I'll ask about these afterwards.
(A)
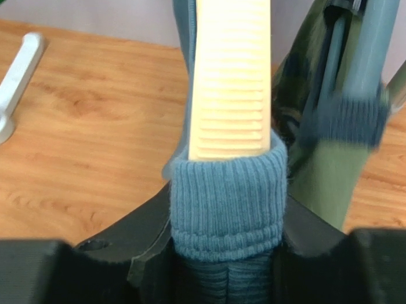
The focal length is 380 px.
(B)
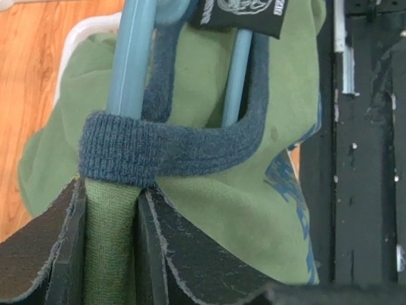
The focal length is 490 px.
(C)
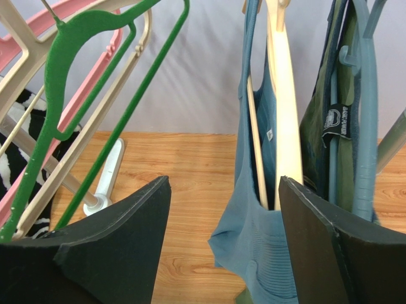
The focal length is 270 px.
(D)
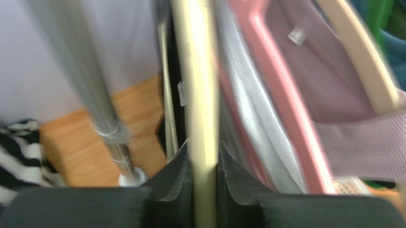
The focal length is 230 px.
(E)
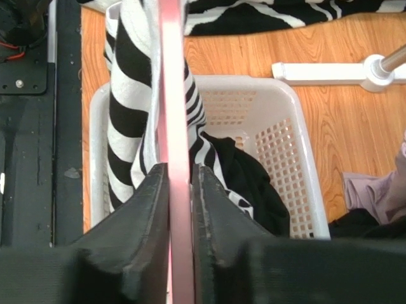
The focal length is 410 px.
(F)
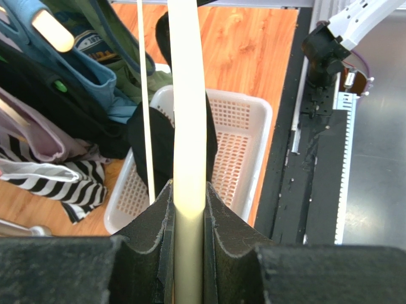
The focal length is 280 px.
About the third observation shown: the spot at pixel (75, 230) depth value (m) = 0.081
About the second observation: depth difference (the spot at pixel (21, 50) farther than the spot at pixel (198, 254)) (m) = 0.635
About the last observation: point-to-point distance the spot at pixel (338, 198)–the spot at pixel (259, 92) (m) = 0.310
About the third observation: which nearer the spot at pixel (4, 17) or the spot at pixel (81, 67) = spot at pixel (4, 17)
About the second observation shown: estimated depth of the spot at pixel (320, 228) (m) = 0.592
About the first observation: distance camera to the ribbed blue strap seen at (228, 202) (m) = 0.080
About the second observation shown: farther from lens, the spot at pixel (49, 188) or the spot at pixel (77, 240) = spot at pixel (49, 188)
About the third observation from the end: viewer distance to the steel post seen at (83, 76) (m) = 0.130
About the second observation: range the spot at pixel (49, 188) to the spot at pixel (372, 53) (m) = 0.413
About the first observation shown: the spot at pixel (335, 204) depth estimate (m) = 0.130
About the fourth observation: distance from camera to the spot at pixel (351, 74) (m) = 0.176
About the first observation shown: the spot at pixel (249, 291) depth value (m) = 0.083
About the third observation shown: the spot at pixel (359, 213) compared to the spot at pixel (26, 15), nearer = spot at pixel (359, 213)
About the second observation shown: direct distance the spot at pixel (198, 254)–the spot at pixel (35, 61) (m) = 0.693
